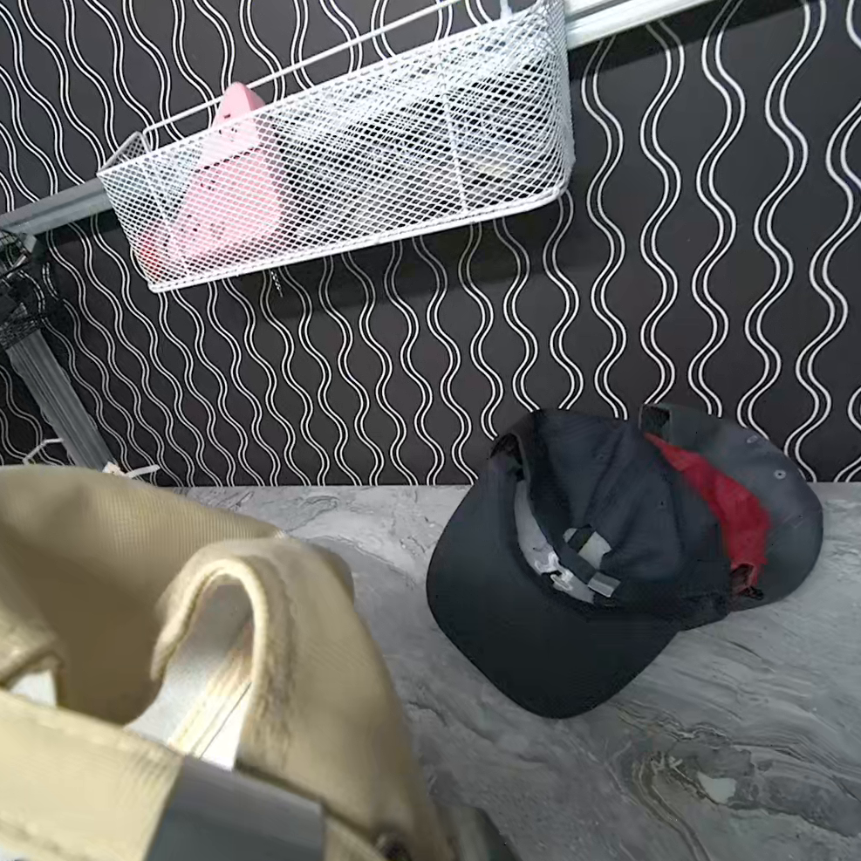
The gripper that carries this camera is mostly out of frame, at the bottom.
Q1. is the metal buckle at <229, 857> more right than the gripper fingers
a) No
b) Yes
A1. a

